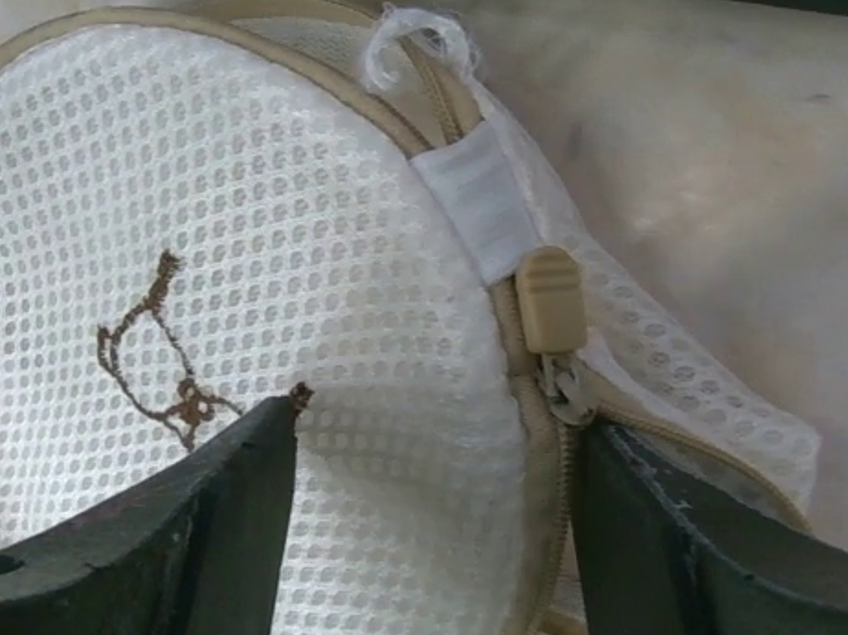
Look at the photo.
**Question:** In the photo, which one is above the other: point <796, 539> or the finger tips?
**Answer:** the finger tips

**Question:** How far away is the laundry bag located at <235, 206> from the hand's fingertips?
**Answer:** 0.052 metres

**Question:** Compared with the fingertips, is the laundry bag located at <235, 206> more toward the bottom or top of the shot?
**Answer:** top

